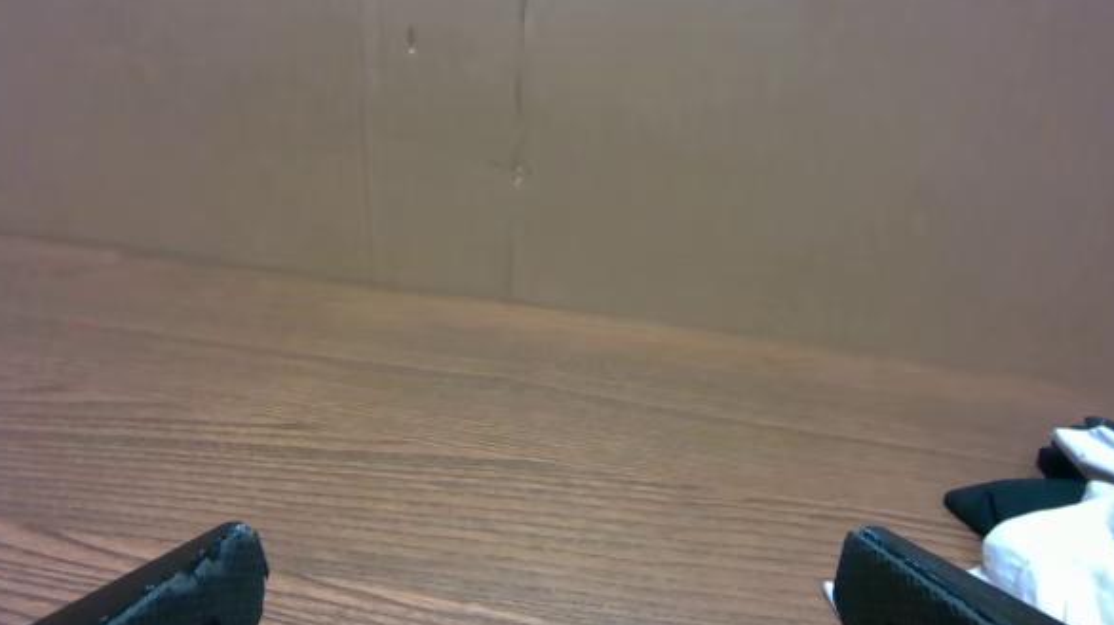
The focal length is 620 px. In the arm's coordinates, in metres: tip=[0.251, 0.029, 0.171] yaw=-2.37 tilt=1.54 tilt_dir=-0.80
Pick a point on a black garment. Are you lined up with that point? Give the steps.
Black garment: at (983, 504)
Going straight down, the gripper lands: below the image
Gap right in the image: about 0.287 m
Gap up in the image: about 0.227 m
Image right, in the arm's axes = (cos(yaw), sin(yaw)) = (cos(-2.37), sin(-2.37)) = (-0.717, -0.697)
Image up, in the arm's axes = (-sin(yaw), cos(yaw)) = (0.697, -0.717)
Move = gap right * image right + gap up * image up = 0.287 * (-0.717, -0.697) + 0.227 * (0.697, -0.717) = (-0.048, -0.363) m
New position = tip + move = (0.251, 0.029) + (-0.048, -0.363) = (0.203, -0.334) m
Length of the move = sqrt((-0.048)^2 + (-0.363)^2) = 0.366 m
Lined up (within 0.02 m)? 0.366 >= 0.02, so no
